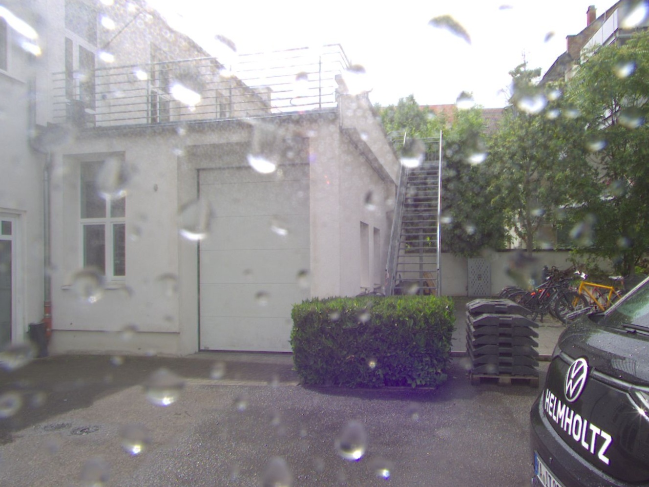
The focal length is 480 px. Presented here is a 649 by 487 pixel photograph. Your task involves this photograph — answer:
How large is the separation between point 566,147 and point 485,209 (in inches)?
187

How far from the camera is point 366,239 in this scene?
1078 cm

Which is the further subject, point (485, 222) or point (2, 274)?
point (485, 222)

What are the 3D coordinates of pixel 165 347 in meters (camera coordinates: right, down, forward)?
(-2.84, 1.80, 8.76)

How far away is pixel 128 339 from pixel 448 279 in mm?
12594

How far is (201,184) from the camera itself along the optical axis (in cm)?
942

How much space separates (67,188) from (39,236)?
3.29 feet

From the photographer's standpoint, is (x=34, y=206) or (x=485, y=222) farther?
(x=485, y=222)

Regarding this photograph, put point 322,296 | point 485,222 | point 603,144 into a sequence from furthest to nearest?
point 485,222, point 603,144, point 322,296

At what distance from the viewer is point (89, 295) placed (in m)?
9.17

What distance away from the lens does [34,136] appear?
9.17 meters

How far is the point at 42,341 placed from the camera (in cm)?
896

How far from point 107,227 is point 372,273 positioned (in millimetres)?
5603

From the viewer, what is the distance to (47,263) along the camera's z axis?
9214mm

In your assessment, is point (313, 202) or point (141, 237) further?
point (141, 237)

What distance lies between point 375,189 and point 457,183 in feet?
25.2

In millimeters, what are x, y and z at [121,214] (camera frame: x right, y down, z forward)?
(-4460, -607, 10887)

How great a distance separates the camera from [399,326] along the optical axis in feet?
18.6

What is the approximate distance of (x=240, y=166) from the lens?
29.9 ft

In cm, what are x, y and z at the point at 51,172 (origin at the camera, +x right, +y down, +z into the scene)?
(-512, -128, 937)

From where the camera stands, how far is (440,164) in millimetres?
15551

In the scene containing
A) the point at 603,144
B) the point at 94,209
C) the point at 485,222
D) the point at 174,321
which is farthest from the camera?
the point at 485,222

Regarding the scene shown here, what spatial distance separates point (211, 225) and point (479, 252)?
1138 centimetres
